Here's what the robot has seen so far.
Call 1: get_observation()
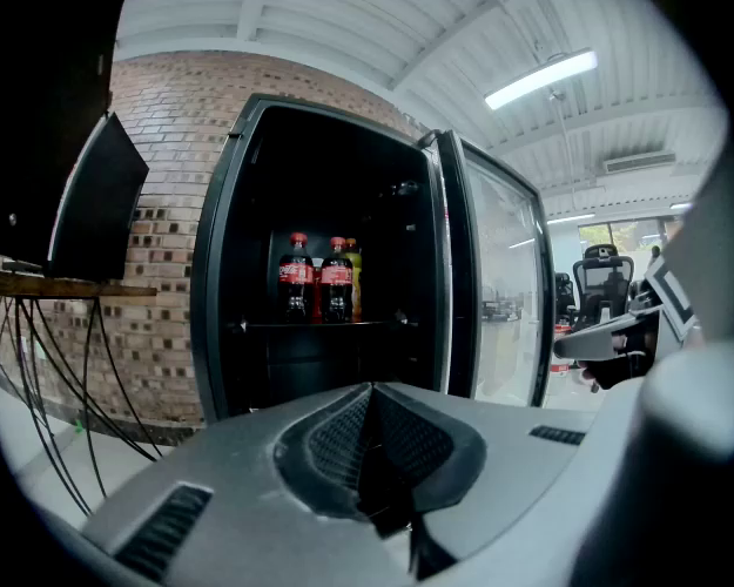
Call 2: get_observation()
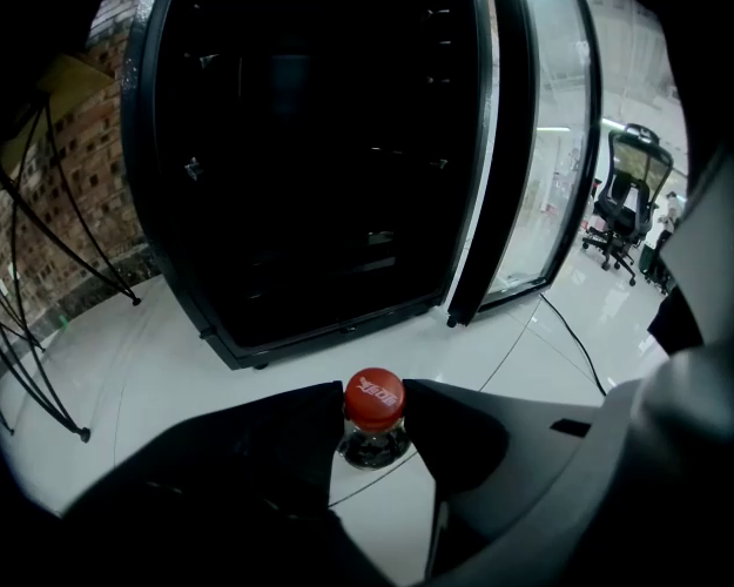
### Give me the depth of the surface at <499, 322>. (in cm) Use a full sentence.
The estimated depth of the surface at <499, 322> from the camera is 33.5 centimetres.

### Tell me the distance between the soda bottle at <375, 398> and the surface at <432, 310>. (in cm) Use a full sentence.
Going straight from the soda bottle at <375, 398> to the surface at <432, 310> covers 30.9 centimetres.

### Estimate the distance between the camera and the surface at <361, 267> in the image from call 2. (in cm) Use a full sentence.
The camera sees the surface at <361, 267> in the image from call 2 at a depth of 29.7 centimetres.

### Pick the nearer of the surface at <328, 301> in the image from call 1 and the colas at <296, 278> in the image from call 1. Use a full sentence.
When the surface at <328, 301> in the image from call 1 and the colas at <296, 278> in the image from call 1 are compared by distance to the camera, the closer is the colas at <296, 278> in the image from call 1.

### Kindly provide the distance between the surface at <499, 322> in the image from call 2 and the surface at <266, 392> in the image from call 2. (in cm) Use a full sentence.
The distance separating the surface at <499, 322> in the image from call 2 and the surface at <266, 392> in the image from call 2 is roughly 47.8 centimetres.

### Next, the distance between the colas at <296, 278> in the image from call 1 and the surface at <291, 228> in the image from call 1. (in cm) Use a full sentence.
Measured in 3D, the distance from the colas at <296, 278> in the image from call 1 to the surface at <291, 228> in the image from call 1 is 27.4 centimetres.

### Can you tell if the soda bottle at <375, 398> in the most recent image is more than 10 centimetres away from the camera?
no

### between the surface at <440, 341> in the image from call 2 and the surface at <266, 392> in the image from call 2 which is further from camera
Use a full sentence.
Of the surface at <440, 341> in the image from call 2 and the surface at <266, 392> in the image from call 2, the more distant from the viewpoint is the surface at <440, 341> in the image from call 2.

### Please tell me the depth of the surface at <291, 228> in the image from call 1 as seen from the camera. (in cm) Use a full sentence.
Relative to the camera, the surface at <291, 228> in the image from call 1 sits at a depth of 49.3 centimetres.

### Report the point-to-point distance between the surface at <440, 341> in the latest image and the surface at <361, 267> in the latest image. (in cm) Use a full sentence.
As the crow flies, the surface at <440, 341> in the latest image to the surface at <361, 267> in the latest image is 20.1 centimetres.

